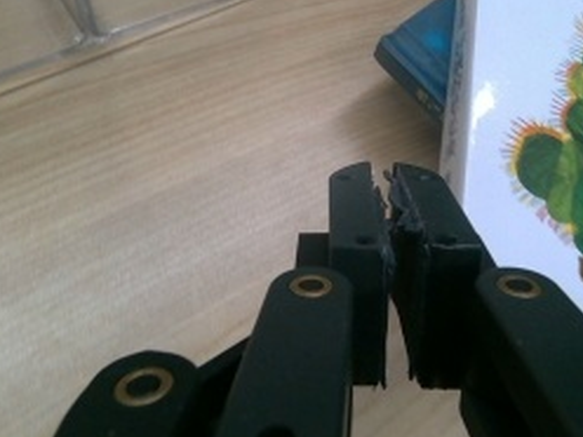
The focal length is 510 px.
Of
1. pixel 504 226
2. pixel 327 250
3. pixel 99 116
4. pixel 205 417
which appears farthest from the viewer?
pixel 99 116

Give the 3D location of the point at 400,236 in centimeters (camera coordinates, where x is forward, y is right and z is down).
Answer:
(8.6, 1.9, 0.3)

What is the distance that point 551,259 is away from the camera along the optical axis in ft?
0.360

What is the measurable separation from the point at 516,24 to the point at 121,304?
127 mm

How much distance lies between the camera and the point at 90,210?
0.141 meters

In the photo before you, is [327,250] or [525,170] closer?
[327,250]

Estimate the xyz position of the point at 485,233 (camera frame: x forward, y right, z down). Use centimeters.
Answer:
(11.0, 4.3, 0.3)

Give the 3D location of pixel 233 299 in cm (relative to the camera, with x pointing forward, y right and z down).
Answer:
(13.9, -1.5, 2.2)

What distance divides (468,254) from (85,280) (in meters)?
0.099

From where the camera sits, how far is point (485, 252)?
0.078 meters

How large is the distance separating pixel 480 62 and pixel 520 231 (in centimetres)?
4.5

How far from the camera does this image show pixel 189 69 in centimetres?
16.0

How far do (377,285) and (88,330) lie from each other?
0.278 ft

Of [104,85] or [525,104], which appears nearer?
[525,104]

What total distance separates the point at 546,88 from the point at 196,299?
0.348 feet

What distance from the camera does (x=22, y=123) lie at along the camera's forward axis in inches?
5.75

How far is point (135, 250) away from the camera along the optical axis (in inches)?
5.48

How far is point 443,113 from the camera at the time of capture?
0.454 ft

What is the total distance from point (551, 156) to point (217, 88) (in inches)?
3.88

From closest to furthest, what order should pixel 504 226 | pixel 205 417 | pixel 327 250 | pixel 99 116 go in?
pixel 205 417, pixel 327 250, pixel 504 226, pixel 99 116

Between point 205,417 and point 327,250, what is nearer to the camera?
point 205,417

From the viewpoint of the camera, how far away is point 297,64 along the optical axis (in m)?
0.167

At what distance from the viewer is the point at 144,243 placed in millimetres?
140
